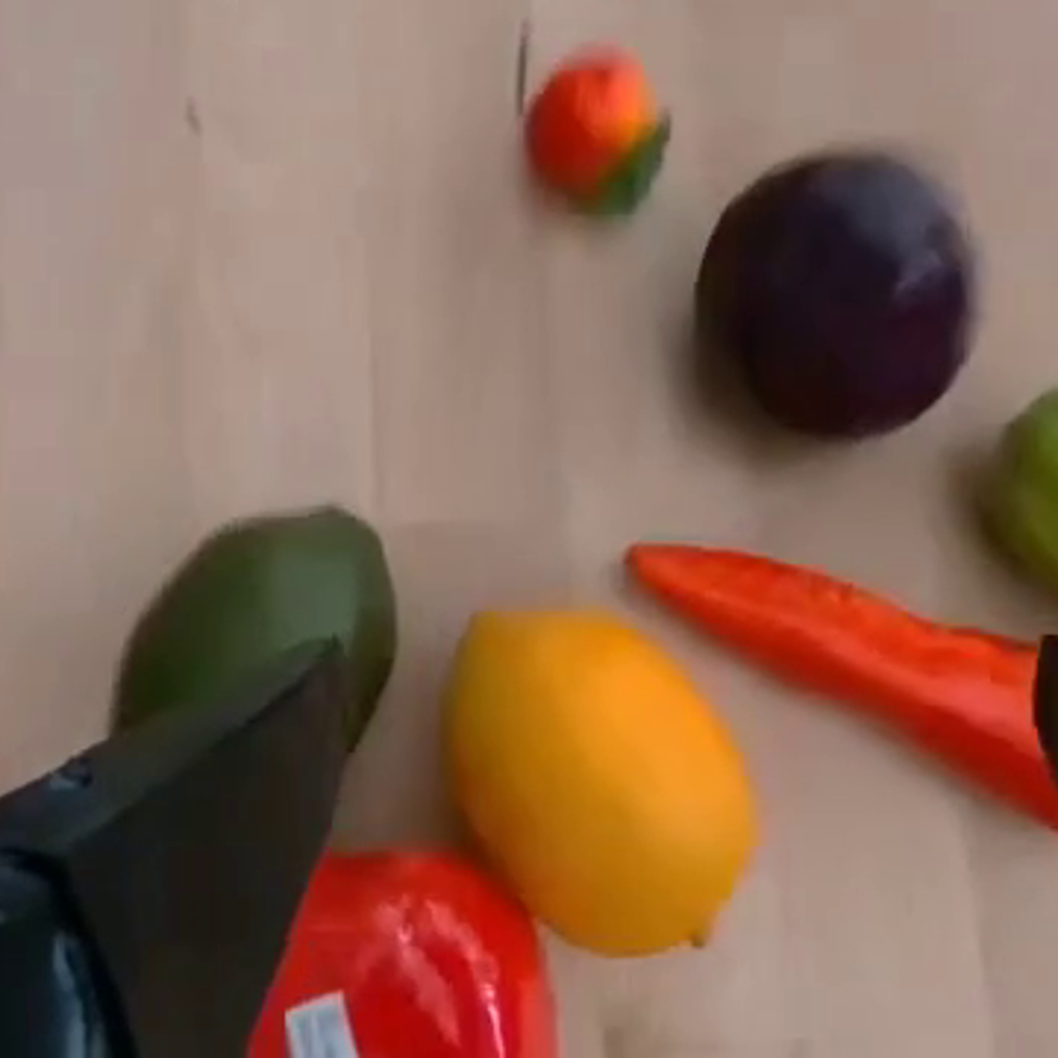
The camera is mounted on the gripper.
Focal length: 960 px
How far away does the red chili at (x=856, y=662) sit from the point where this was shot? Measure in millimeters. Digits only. 214
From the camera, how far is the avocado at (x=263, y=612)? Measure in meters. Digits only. 0.181
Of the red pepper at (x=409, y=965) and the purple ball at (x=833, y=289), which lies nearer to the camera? red pepper
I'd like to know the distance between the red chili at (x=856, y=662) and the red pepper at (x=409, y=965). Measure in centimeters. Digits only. 11.2
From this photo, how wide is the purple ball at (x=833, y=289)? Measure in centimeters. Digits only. 5.9
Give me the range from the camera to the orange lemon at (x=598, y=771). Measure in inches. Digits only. 7.0
